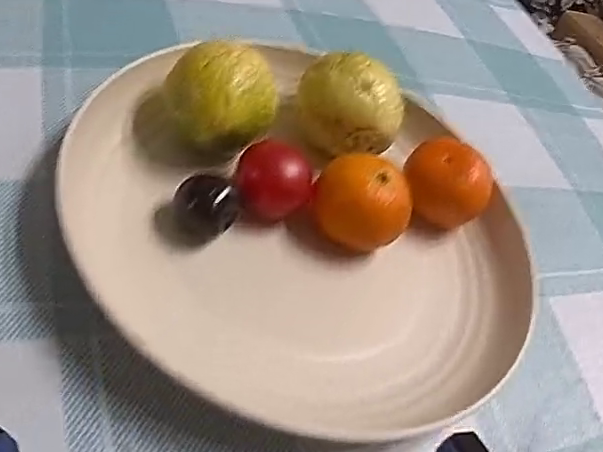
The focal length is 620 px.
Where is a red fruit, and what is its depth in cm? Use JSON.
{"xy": [272, 176], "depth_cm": 23.2}
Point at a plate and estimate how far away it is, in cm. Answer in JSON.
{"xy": [305, 339], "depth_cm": 22.2}
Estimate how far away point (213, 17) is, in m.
0.34
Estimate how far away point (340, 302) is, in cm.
23.6
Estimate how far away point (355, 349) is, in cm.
22.5
